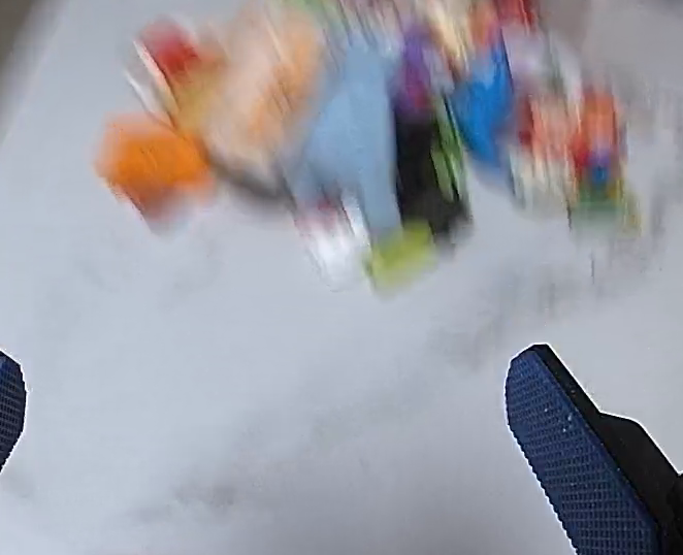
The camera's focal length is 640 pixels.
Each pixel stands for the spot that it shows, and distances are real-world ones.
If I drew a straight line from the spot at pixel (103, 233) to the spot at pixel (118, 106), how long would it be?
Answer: 15 cm.
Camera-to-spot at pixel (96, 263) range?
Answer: 42 cm.
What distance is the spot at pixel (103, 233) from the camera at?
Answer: 44 cm.
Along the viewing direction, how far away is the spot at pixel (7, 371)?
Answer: 10 cm.
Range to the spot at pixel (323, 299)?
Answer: 42 cm.
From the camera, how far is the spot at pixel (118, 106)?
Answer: 53 cm.
